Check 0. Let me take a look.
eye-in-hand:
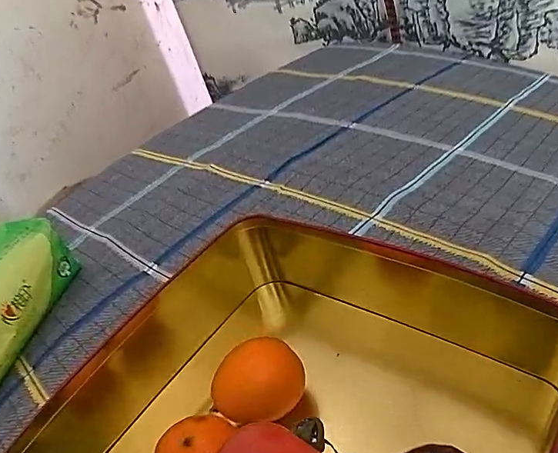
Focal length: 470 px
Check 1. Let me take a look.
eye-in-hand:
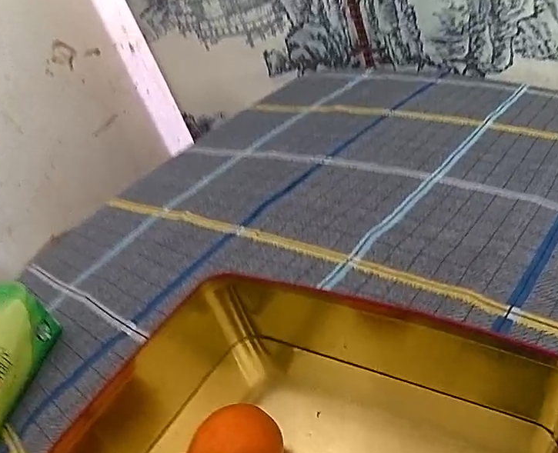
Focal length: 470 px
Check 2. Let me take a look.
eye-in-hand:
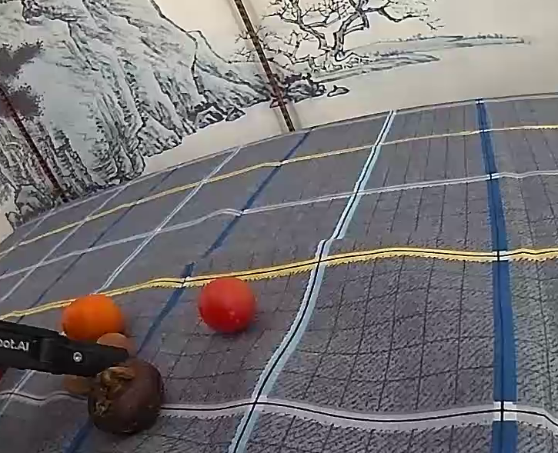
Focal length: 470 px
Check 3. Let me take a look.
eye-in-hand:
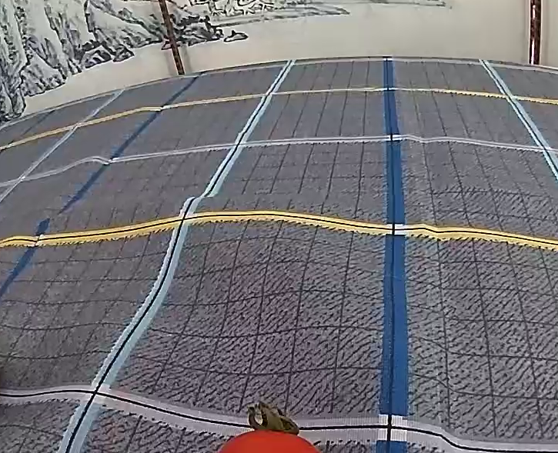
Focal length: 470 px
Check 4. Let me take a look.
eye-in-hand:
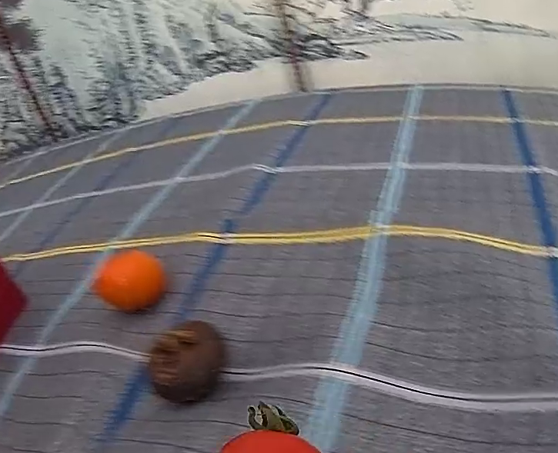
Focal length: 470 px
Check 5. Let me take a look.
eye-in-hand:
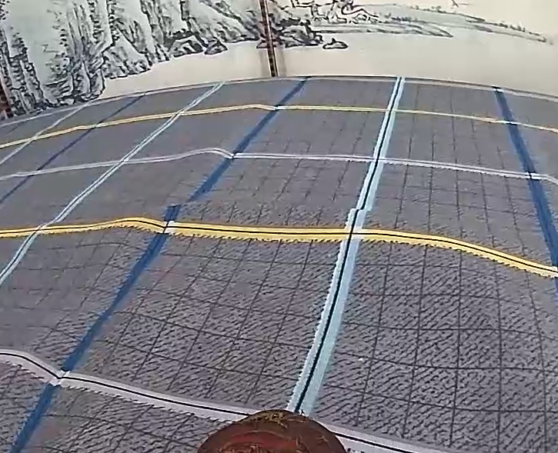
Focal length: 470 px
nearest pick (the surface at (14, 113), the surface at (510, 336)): The surface at (510, 336).
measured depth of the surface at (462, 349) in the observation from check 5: 7 in.
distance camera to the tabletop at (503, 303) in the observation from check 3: 7 in.
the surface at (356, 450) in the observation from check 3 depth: 5 in.
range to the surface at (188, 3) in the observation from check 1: 32 in.
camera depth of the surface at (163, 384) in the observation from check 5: 7 in.
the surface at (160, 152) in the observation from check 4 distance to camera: 21 in.
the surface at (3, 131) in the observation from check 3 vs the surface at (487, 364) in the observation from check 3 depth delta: 17 in.
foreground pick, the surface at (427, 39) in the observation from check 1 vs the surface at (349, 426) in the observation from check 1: The surface at (349, 426) in the observation from check 1.
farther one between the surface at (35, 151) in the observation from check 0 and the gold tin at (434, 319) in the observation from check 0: The surface at (35, 151) in the observation from check 0.
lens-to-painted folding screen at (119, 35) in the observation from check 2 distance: 28 in.
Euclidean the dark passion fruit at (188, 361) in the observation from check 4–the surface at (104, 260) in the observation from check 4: 7 in.
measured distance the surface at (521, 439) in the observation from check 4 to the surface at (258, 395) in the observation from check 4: 5 in.
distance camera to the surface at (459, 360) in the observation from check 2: 7 in.
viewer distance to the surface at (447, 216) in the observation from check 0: 11 in.
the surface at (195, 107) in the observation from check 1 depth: 39 in.
